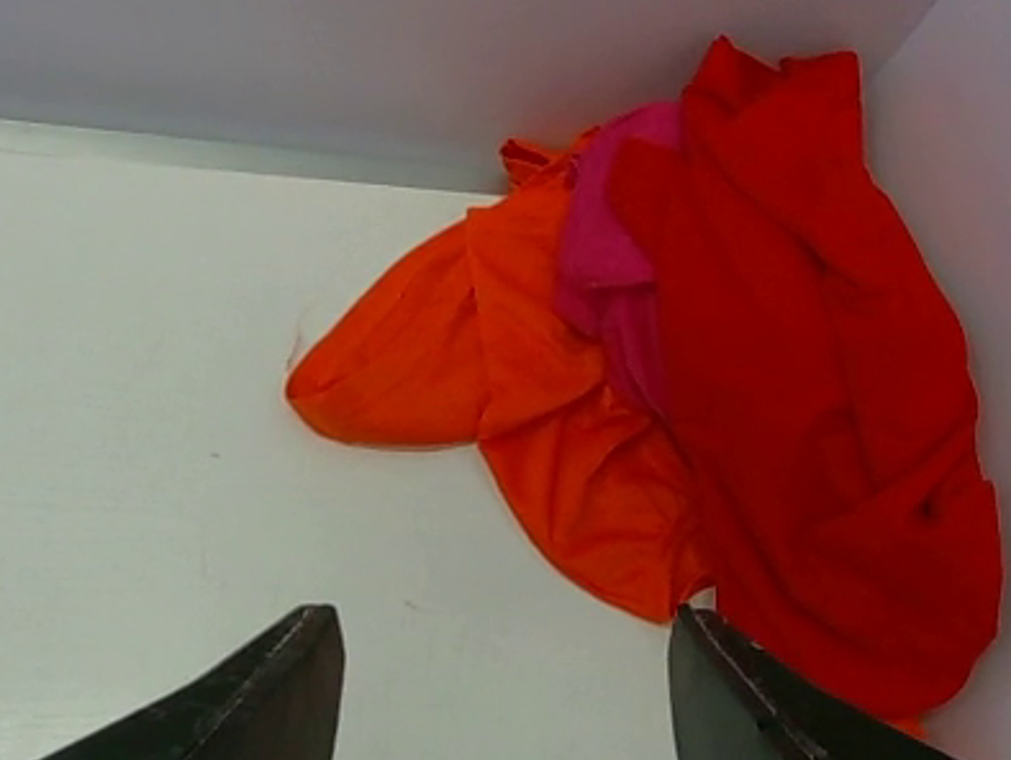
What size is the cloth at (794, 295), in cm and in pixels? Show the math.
Physical size ≈ 34.4 cm
Edges: (726, 41), (907, 715)
Size in the image = √((907 − 726)² + (715 − 41)²) = 698 px
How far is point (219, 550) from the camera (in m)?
0.477
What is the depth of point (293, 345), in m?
0.522
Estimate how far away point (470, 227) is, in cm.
55.0
